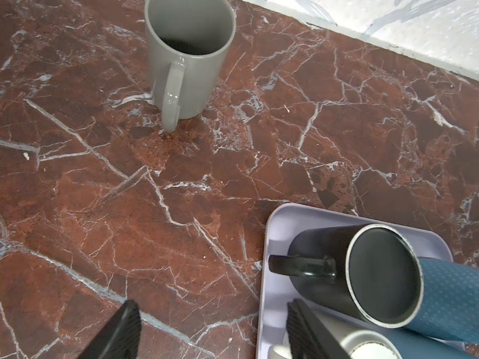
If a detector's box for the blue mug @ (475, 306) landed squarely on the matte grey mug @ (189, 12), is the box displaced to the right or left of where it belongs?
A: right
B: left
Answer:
B
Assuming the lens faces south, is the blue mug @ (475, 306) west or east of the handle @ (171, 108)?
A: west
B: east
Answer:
A
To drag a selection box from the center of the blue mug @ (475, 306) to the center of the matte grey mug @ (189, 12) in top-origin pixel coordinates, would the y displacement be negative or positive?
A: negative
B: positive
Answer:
A
